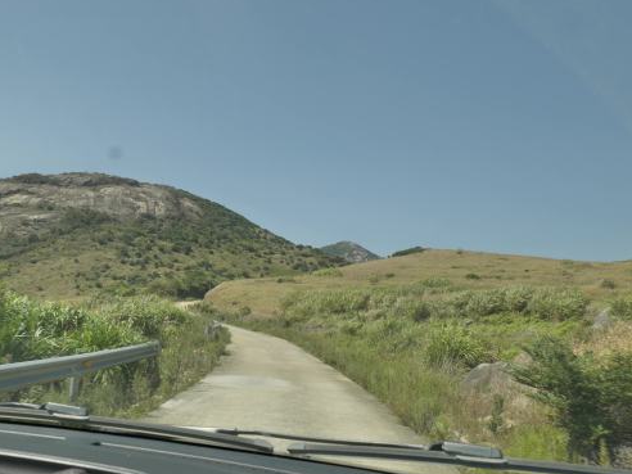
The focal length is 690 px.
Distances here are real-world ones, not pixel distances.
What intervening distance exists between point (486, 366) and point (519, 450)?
6.23 meters

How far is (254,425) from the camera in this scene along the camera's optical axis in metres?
9.28

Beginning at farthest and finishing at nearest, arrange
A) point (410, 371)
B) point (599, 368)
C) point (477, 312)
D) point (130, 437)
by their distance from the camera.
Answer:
1. point (477, 312)
2. point (410, 371)
3. point (599, 368)
4. point (130, 437)

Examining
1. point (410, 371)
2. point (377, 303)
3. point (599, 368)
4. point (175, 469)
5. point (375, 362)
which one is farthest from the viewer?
point (377, 303)

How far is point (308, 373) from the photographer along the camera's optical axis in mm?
17964

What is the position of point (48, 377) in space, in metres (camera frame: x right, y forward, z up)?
(-3.16, 7.97, -1.65)

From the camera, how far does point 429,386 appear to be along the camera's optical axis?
12.8 m

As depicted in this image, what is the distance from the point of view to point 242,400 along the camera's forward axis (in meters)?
11.7

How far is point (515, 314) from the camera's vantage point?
28286 mm

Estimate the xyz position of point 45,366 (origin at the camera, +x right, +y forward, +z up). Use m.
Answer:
(-3.12, 7.80, -1.50)

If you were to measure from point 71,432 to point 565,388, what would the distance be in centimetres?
686

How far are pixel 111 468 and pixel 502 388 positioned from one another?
11046 millimetres

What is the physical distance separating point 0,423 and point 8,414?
140 millimetres

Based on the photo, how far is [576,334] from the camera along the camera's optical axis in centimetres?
1577

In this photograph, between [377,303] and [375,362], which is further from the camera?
[377,303]

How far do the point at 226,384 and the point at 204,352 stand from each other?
6.17 meters

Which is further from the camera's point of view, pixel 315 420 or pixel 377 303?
pixel 377 303

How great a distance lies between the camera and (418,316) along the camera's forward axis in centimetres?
3352

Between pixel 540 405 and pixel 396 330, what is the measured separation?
64.8ft

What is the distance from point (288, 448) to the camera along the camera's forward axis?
117 inches

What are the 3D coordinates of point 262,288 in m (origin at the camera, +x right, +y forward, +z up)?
(-5.86, 75.57, -5.64)

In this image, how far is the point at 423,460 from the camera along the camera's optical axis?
9.69 ft

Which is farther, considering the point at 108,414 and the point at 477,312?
the point at 477,312
